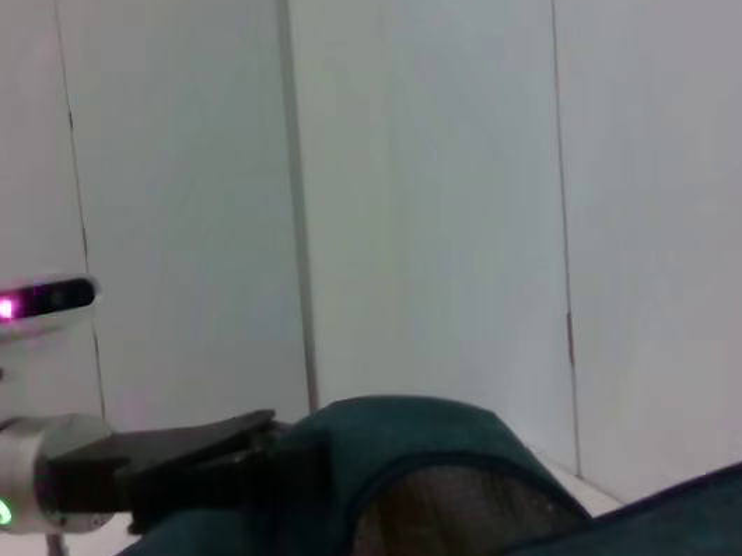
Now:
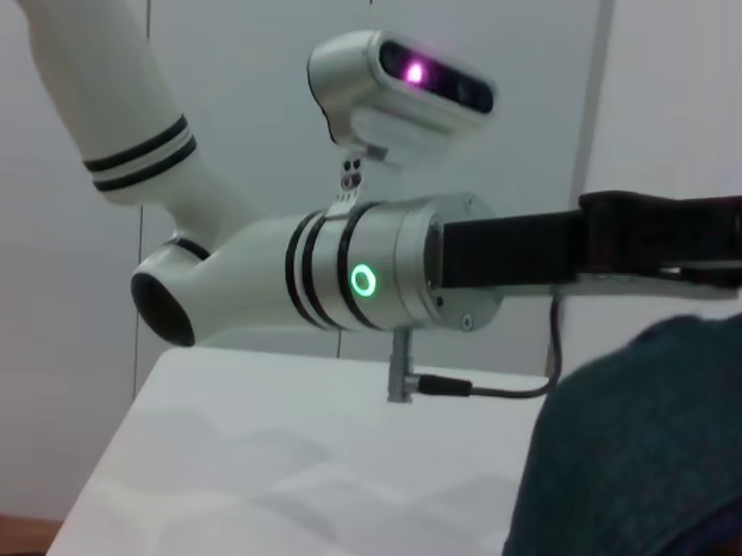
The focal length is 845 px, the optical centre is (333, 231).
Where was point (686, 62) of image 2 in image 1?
[352, 155]
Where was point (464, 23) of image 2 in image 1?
[165, 140]
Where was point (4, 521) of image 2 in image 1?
out of view
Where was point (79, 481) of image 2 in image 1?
out of view
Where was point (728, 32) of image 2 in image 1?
[374, 129]
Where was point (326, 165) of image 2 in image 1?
hidden
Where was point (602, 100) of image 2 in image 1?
[302, 189]
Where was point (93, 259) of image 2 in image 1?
out of view
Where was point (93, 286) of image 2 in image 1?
out of view
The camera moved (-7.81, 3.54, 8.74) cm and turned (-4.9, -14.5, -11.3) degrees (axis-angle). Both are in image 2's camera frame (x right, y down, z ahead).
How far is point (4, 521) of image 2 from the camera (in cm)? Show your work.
Same point in image 1: out of view, so can't triangulate
Estimated depth ≈ 163.7 cm
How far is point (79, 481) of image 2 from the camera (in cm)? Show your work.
Same point in image 1: out of view, so can't triangulate
Estimated depth ≈ 157.6 cm
